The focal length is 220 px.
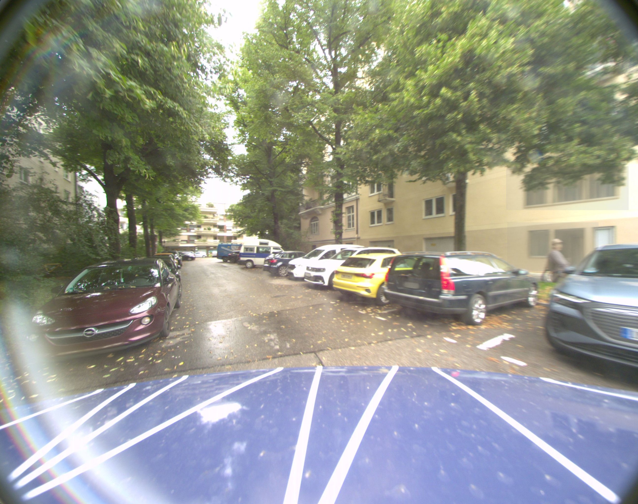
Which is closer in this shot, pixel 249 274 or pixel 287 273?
pixel 287 273

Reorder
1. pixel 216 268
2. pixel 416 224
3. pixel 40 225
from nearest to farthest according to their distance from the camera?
1. pixel 40 225
2. pixel 416 224
3. pixel 216 268

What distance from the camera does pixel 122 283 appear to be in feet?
18.3

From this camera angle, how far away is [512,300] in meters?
4.99

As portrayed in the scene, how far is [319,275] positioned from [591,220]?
11715 mm

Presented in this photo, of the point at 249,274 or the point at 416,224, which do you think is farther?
the point at 416,224

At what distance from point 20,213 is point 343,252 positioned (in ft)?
35.3

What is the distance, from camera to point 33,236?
25.1ft

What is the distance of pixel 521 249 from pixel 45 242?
19.8 meters

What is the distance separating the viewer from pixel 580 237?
9774mm

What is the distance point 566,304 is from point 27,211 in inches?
510

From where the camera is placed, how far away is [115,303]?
382 cm

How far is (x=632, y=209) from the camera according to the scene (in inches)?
338

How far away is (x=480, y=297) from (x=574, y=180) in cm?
638

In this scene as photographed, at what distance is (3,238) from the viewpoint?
642 centimetres

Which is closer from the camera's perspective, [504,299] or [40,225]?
[504,299]

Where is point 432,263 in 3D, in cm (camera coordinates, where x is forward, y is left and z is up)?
(439, -220, -17)

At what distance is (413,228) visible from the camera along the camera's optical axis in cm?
1682

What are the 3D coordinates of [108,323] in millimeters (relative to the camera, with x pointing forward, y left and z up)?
(3392, 3198, -1048)

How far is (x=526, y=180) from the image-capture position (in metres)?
11.3

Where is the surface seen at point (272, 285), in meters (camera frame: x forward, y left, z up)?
(10.36, 2.19, -1.41)

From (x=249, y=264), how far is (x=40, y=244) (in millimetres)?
11195

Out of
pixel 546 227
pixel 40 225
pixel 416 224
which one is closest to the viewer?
pixel 40 225
